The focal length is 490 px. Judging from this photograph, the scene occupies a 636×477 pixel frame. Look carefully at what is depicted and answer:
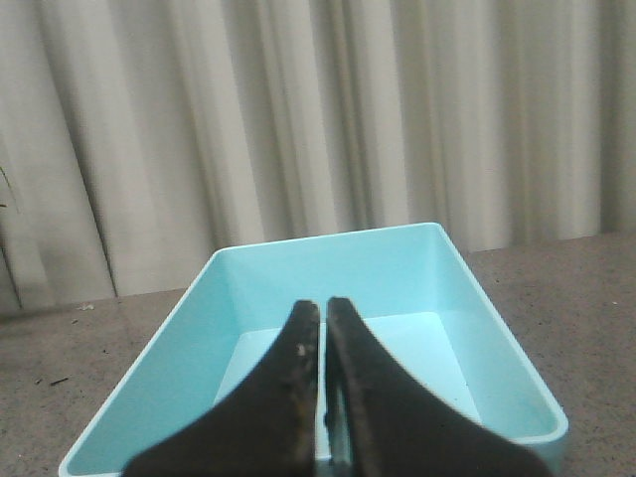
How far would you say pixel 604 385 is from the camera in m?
0.399

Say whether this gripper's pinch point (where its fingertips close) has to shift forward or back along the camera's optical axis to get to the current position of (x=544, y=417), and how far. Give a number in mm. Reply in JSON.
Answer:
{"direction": "forward", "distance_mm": 124}

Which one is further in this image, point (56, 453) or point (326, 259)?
point (326, 259)

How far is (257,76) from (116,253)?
1.040ft

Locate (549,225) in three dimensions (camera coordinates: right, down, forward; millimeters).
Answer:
(333, 9, 714)

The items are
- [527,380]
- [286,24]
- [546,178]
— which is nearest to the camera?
[527,380]

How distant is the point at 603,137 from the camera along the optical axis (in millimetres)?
679

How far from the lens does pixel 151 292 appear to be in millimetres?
704

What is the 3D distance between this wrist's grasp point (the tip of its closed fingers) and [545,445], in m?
0.152

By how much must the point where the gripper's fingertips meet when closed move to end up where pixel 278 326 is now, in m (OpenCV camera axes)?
(-0.044, 0.086, 0.424)

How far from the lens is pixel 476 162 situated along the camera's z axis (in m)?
0.683

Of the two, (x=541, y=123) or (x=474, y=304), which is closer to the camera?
(x=474, y=304)

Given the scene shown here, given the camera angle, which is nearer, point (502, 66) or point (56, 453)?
point (56, 453)

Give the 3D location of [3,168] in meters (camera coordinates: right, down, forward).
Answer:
(-0.410, -0.066, 0.644)

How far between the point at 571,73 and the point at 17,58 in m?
0.702

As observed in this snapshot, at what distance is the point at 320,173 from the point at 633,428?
1.467ft

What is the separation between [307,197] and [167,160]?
0.196 meters

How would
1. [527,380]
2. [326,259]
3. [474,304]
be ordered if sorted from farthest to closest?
1. [326,259]
2. [474,304]
3. [527,380]

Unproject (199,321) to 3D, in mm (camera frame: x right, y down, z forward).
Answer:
(-104, 89, 426)

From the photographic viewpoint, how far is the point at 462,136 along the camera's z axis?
68.0 cm

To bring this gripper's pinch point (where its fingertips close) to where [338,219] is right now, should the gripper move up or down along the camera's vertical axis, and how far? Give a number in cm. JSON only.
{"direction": "up", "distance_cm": 3.3}

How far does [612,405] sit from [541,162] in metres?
0.400

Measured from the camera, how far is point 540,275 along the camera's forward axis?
0.608 meters

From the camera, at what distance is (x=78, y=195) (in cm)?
66.2

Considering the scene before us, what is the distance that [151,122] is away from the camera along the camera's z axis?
639 mm

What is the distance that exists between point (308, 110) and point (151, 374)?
42.5 centimetres

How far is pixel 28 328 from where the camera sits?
0.641 metres
